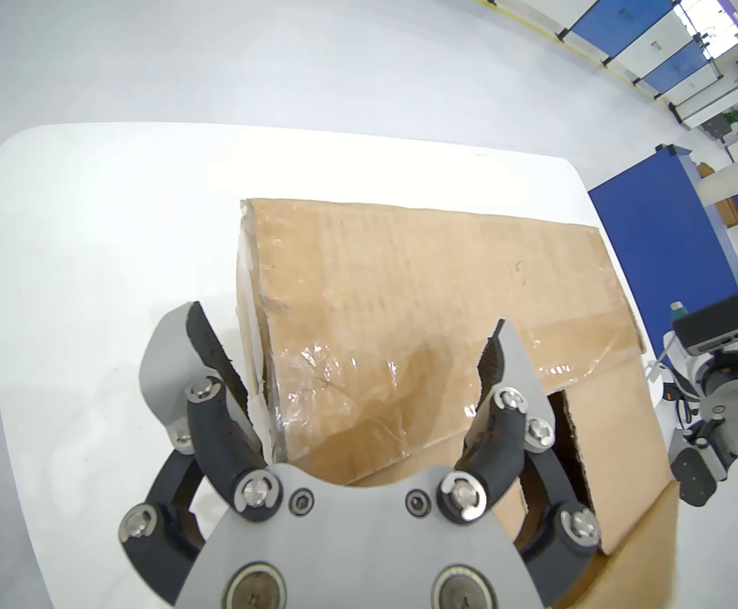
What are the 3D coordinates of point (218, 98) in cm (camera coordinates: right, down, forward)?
(-56.9, -86.6, 107.3)

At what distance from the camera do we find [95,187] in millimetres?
229

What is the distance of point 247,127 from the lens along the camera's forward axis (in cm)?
30.5

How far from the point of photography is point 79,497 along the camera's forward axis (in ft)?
0.57

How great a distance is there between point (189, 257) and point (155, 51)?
1428 mm

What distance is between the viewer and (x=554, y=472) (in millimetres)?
76

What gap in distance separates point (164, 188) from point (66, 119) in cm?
111.6

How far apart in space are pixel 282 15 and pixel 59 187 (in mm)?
1856

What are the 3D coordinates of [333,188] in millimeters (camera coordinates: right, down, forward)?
(-30, -149, 332)

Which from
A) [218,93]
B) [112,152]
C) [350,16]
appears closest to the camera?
[112,152]

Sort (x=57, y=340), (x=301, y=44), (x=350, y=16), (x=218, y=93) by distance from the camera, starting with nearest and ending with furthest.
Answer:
(x=57, y=340) < (x=218, y=93) < (x=301, y=44) < (x=350, y=16)

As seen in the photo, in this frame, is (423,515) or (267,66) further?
(267,66)

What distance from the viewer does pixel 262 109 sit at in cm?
114.7

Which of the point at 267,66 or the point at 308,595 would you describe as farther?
the point at 267,66

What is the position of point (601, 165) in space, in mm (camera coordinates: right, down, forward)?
(2289, -1374, 2435)

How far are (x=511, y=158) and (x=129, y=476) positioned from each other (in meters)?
0.72

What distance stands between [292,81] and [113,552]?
166.3 centimetres

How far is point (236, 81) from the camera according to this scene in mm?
1129

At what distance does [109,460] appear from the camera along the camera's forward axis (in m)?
0.19

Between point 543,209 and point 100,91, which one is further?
point 100,91

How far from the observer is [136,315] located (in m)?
0.22

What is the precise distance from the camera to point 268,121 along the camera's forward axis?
1140 millimetres

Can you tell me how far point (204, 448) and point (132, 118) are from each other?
1.35 metres
